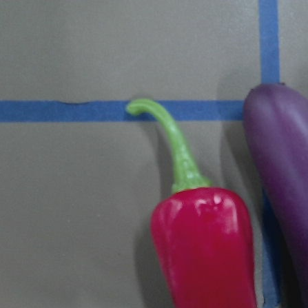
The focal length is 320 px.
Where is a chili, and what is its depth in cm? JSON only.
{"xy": [204, 255], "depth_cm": 12.9}
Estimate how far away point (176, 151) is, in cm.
14.8
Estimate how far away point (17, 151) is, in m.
0.15
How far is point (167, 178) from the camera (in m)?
0.16
